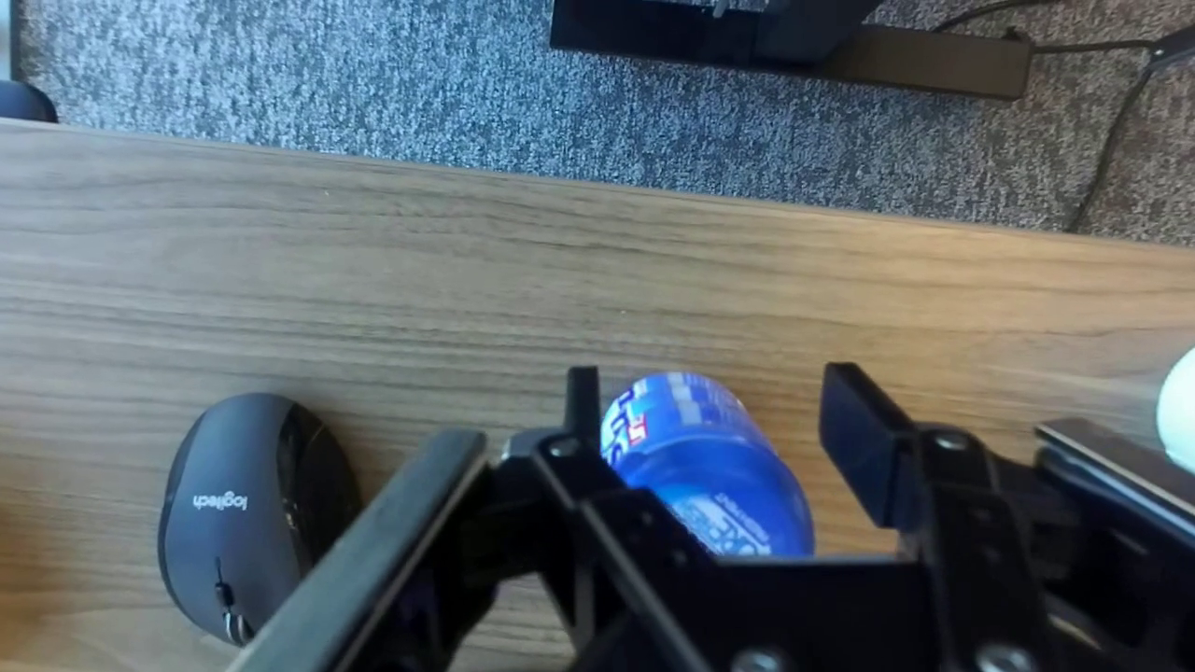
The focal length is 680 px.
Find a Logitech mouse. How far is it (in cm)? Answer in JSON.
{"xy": [263, 496], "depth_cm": 23.9}
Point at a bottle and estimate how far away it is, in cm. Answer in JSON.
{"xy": [686, 449], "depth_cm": 16.6}
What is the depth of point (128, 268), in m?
0.266
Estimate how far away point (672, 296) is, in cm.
25.6
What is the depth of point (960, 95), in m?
0.876
